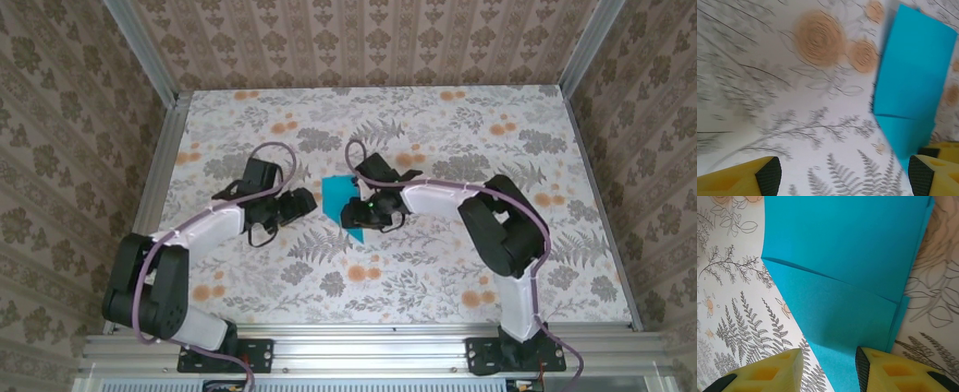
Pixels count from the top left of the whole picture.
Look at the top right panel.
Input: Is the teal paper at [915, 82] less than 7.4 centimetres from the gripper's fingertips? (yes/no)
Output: no
